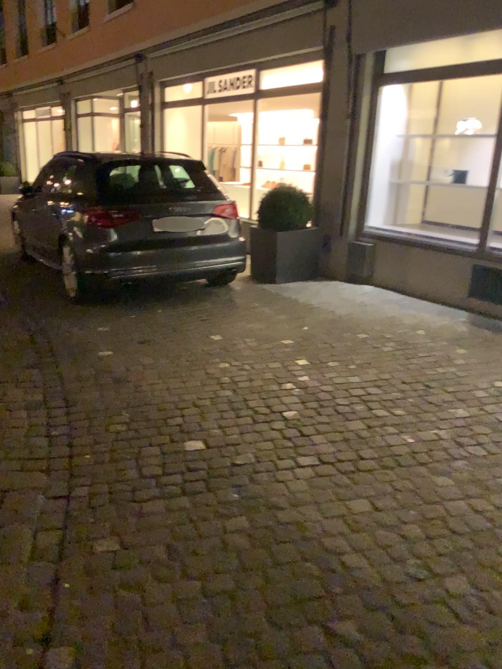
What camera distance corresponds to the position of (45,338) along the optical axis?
4.30 m

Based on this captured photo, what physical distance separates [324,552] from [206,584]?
44 cm

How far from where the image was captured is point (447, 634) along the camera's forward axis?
1.68 m

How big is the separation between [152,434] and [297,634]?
1418 millimetres

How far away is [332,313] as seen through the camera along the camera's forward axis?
4.98 m

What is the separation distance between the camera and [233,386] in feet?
11.4

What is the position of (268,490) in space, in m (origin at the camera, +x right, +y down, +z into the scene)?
(0.07, 0.66, 2.40)

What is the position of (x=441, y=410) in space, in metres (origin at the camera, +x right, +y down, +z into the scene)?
(1.06, 0.42, 3.15)

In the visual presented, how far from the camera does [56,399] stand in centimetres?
327

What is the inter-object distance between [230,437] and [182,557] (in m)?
0.91

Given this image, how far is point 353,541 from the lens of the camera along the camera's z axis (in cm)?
208

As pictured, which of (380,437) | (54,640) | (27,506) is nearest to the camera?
(54,640)

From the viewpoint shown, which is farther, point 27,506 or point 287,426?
point 287,426

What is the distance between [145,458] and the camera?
2655mm

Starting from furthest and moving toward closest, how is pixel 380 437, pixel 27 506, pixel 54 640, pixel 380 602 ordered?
pixel 380 437 > pixel 27 506 > pixel 380 602 > pixel 54 640

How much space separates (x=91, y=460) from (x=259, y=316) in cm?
254

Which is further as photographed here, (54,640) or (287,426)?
(287,426)

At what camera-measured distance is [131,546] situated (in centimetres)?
205

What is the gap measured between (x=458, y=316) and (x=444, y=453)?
2.48m

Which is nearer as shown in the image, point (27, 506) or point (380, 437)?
point (27, 506)

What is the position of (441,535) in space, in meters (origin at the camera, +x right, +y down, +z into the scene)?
(0.71, 0.75, 2.12)

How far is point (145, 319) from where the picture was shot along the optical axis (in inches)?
190

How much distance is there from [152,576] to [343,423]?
1.40 m
